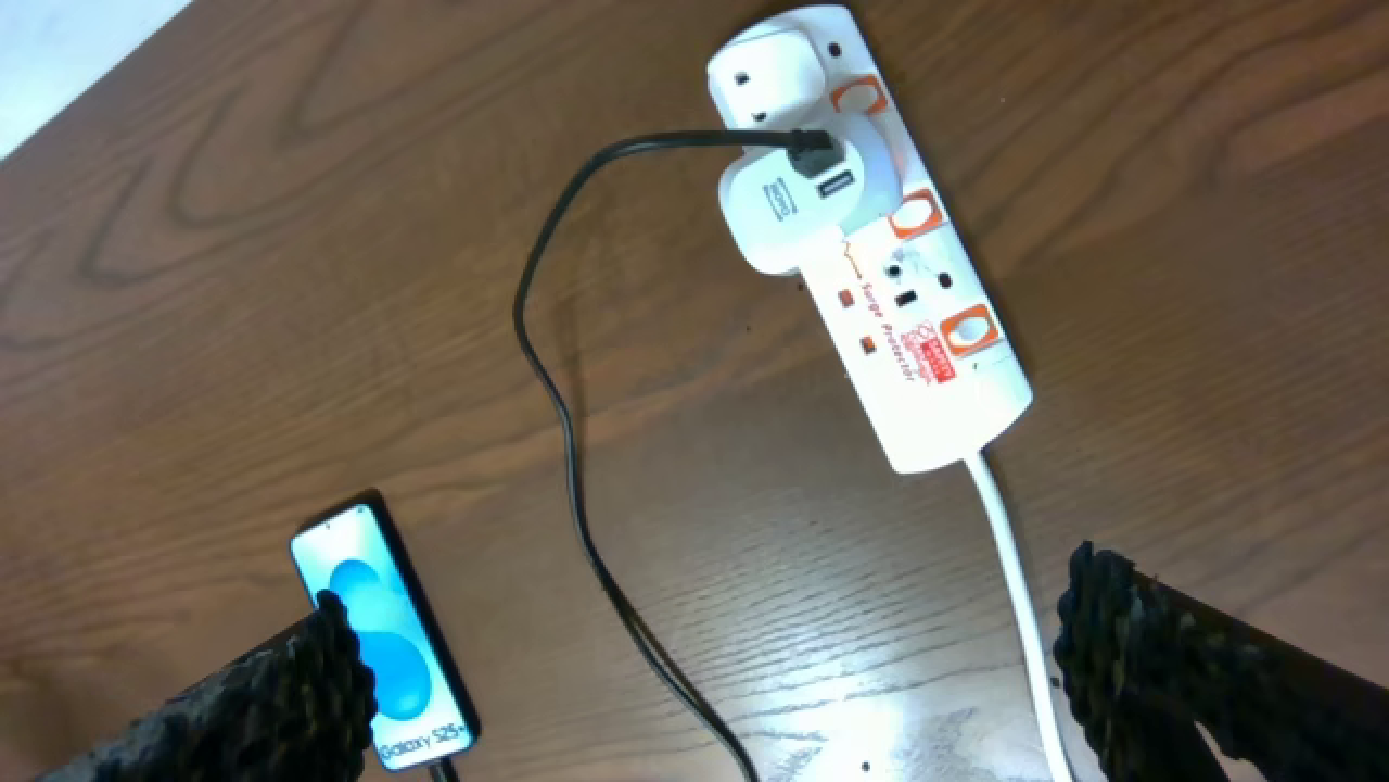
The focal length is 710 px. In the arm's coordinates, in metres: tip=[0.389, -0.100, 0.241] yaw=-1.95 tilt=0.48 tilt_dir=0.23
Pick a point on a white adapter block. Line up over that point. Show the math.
White adapter block: at (864, 237)
Where the gripper would land: (844, 443)
Offset right in the image: about 0.010 m
Offset up in the image: about 0.091 m
Image right, in the arm's axes = (cos(yaw), sin(yaw)) = (cos(-1.95), sin(-1.95)) = (-0.370, -0.929)
Image up, in the arm's axes = (-sin(yaw), cos(yaw)) = (0.929, -0.370)
Move = offset right * image right + offset up * image up = 0.010 * (-0.370, -0.929) + 0.091 * (0.929, -0.370) = (0.081, -0.043) m
Goal = tip + move = (0.389, -0.100) + (0.081, -0.043) = (0.470, -0.143) m
Distance to move = sqrt(0.081^2 + (-0.043)^2) = 0.092 m
Already lined up (within 0.02 m)? 0.092 >= 0.02, so no
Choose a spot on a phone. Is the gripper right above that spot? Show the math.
Phone: at (343, 546)
Where the gripper would land: (844, 443)
Offset right in the image: about -0.293 m
Offset up in the image: about -0.073 m
Image right, in the arm's axes = (cos(yaw), sin(yaw)) = (cos(-1.95), sin(-1.95)) = (-0.370, -0.929)
Image up, in the arm's axes = (-sin(yaw), cos(yaw)) = (0.929, -0.370)
Move = offset right * image right + offset up * image up = -0.293 * (-0.370, -0.929) + (-0.073) * (0.929, -0.370) = (0.041, 0.299) m
Goal = tip + move = (0.389, -0.100) + (0.041, 0.299) = (0.430, 0.199) m
Distance to move = sqrt(0.041^2 + 0.299^2) = 0.302 m
Lined up (within 0.02 m)? 0.302 >= 0.02, so no
